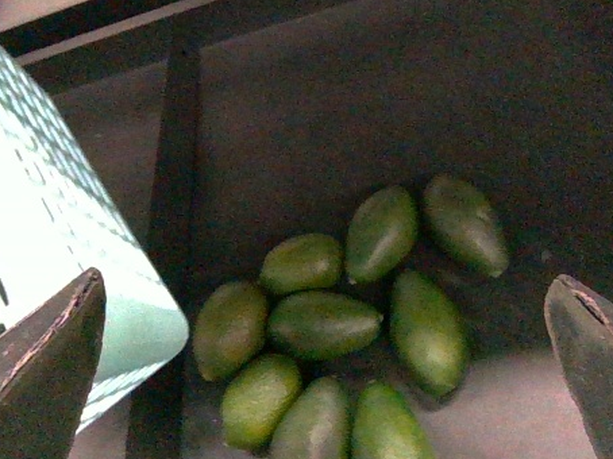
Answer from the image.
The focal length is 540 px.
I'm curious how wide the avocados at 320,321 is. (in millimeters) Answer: 56
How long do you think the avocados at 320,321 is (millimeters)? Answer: 96
